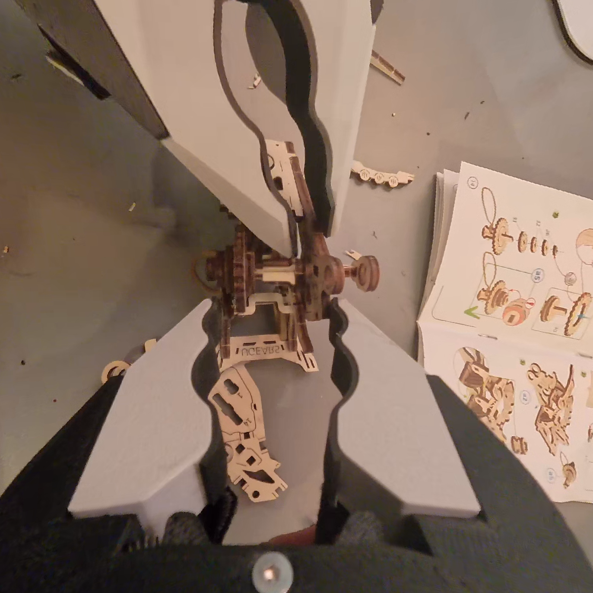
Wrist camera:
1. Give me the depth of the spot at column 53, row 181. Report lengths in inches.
6.2 in
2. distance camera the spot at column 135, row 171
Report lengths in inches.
6.7 in
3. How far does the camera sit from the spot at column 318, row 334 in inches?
7.1 in
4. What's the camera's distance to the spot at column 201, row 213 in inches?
6.9 in
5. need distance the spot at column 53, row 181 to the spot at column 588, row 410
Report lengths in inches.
12.4 in
